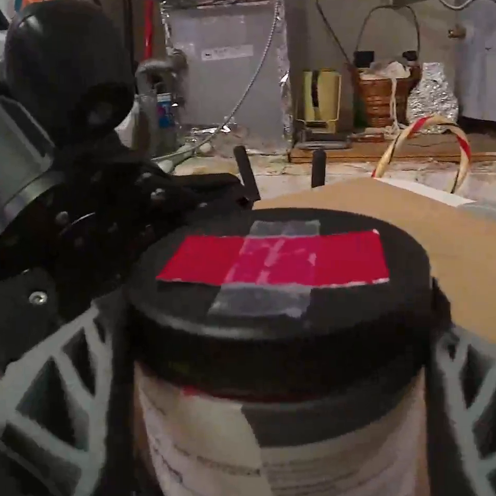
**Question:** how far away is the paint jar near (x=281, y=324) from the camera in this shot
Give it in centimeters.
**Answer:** 9.2 cm

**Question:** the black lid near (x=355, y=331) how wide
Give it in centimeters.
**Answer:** 6.0 cm

